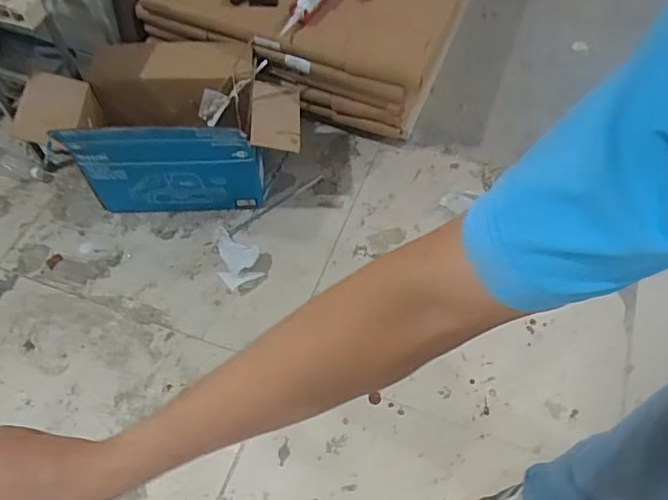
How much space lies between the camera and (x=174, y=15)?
65.72 inches

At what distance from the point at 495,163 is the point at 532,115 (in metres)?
0.212

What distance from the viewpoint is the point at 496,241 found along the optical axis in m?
0.288

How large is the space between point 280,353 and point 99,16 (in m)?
1.779

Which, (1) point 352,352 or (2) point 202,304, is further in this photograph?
(2) point 202,304

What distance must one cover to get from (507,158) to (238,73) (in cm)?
85.5

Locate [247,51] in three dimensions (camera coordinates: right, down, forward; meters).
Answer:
(-0.249, -0.577, 1.611)

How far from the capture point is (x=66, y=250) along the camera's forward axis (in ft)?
5.122

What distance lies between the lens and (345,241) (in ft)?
5.064

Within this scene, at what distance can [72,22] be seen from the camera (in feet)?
5.746

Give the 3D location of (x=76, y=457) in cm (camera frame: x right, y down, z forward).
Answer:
(-17.7, 14.4, 37.1)

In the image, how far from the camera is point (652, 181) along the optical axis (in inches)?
8.91

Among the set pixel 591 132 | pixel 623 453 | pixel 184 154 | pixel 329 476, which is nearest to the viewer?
pixel 591 132

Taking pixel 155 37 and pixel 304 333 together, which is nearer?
pixel 304 333

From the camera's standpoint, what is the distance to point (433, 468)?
1.186m

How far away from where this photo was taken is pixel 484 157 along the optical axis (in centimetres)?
169.4

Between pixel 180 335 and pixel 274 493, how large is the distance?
0.470 m

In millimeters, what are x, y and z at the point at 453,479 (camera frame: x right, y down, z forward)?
(270, 519, 1171)

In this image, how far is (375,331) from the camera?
35.1cm

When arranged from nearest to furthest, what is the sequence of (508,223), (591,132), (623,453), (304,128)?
(591,132) < (508,223) < (623,453) < (304,128)

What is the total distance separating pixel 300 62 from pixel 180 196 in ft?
1.712

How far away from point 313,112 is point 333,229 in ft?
1.343
